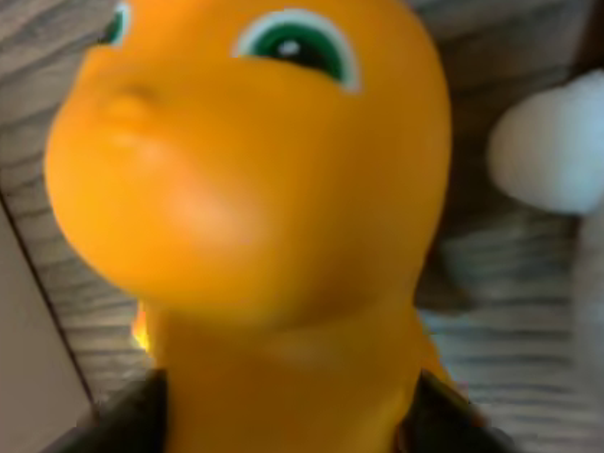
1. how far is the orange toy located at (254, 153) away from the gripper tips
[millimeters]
approximately 55 millimeters
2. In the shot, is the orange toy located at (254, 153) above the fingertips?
yes
